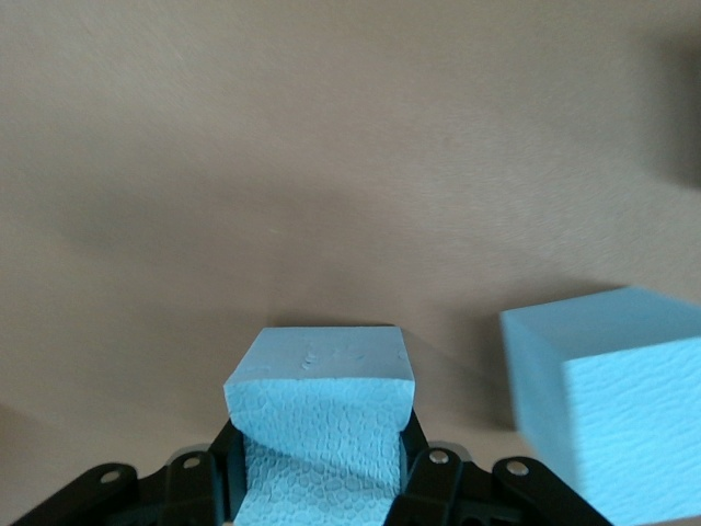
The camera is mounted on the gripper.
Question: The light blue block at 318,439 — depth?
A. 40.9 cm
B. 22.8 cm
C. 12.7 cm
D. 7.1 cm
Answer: C.

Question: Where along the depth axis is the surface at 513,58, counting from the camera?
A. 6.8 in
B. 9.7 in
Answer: A.

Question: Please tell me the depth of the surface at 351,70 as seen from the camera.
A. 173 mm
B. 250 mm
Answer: A.

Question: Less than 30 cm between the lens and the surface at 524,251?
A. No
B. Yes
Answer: B.

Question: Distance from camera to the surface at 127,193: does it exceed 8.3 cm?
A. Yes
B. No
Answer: A.

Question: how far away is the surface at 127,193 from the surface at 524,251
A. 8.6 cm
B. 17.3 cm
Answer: B.

